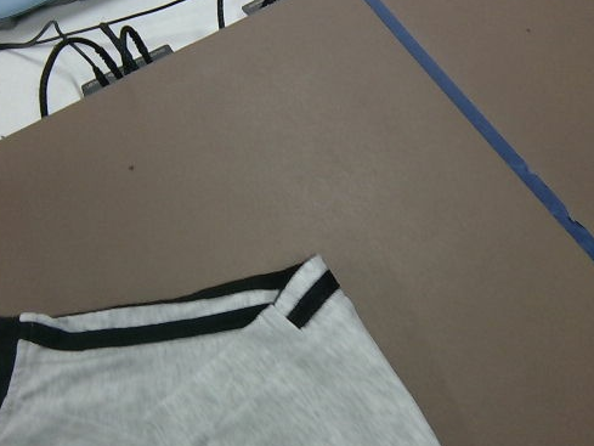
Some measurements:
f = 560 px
I'd like to know which is nearer the camera: point (423, 305) or point (242, 170). Tell me briefly. -> Point (423, 305) is the nearer one.
